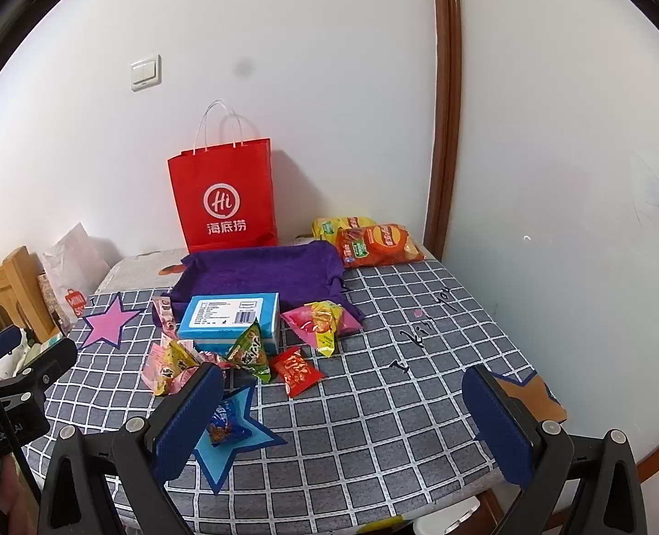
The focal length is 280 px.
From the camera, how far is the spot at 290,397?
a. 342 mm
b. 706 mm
a. 342 mm
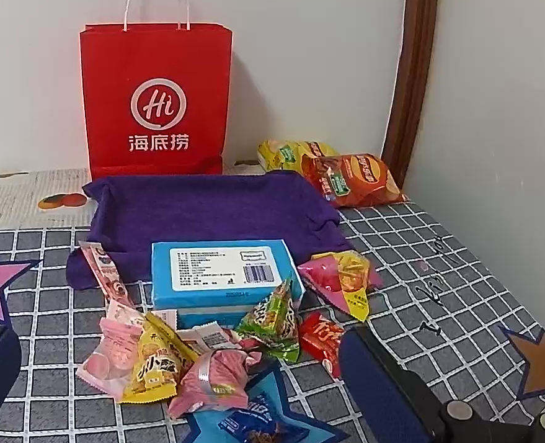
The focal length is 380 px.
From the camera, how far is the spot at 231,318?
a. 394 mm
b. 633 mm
a. 394 mm
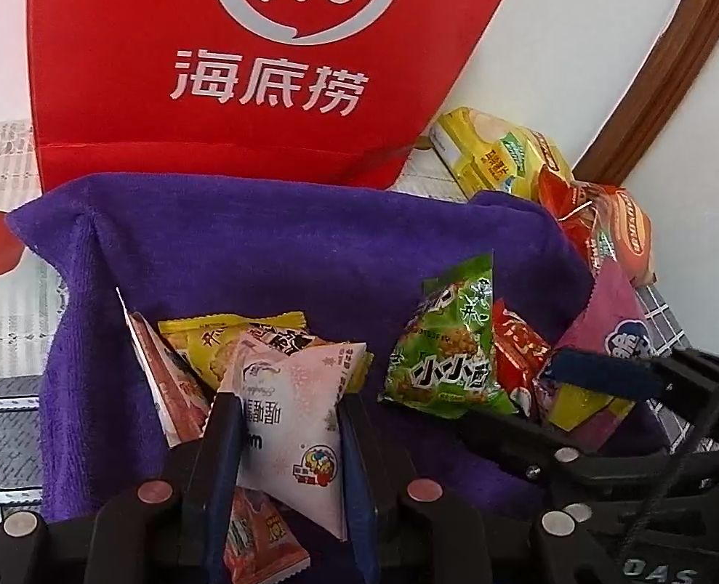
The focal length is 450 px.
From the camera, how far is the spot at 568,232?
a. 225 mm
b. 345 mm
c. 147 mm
b. 345 mm
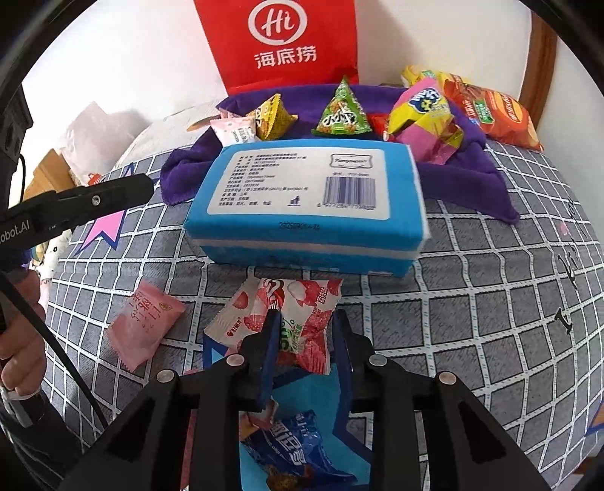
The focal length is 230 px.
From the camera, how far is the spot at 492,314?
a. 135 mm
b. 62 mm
a. 135 mm
